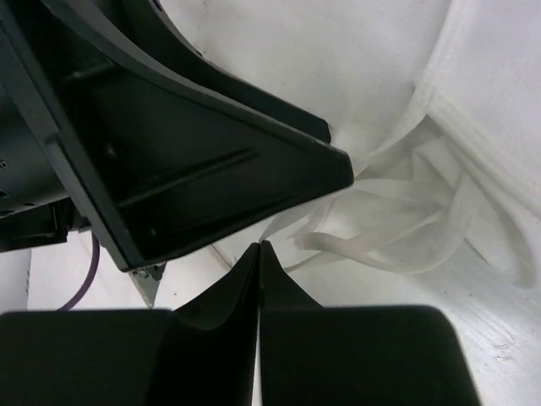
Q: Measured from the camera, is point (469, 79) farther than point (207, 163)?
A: yes
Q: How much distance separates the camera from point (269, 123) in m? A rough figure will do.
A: 0.11m
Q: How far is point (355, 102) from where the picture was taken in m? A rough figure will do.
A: 0.17m
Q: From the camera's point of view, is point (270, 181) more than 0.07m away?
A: yes
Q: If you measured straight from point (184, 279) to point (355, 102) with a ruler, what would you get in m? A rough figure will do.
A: 0.21m
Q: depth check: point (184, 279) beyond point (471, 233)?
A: yes
